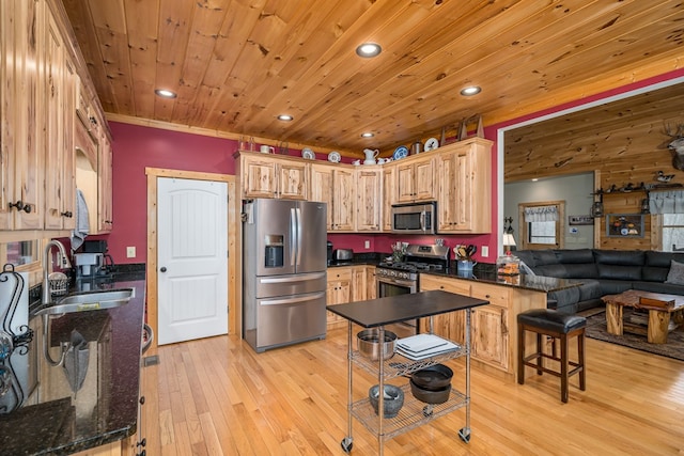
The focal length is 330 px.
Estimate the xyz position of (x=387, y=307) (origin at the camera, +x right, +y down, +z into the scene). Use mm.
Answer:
(293, 511, 2117)

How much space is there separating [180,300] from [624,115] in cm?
699

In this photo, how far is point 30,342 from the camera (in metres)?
1.42

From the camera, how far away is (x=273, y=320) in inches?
152

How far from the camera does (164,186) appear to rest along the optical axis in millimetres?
3953

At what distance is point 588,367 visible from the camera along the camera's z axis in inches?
130

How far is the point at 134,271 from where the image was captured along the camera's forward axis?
12.2 ft

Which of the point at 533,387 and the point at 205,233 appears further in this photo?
the point at 205,233

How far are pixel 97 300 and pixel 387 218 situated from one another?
11.5 ft

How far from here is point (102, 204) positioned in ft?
9.31

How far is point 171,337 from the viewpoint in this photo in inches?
157

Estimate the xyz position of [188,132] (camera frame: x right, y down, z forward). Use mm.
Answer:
(-1912, -1186, 4086)

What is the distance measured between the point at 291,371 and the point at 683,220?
7375mm

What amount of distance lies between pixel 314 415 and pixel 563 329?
2.12m

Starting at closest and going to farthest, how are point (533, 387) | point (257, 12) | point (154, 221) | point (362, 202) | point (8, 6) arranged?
1. point (8, 6)
2. point (257, 12)
3. point (533, 387)
4. point (154, 221)
5. point (362, 202)

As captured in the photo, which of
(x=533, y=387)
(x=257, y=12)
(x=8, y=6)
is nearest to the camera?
(x=8, y=6)

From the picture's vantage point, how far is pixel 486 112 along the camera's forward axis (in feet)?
12.0

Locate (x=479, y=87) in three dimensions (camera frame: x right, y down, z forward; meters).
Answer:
(1.24, -1.28, 2.97)

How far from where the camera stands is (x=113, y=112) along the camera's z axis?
3596mm

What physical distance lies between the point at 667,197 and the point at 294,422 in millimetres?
7374

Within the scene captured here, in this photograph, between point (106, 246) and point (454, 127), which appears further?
point (454, 127)

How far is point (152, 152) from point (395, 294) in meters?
3.45
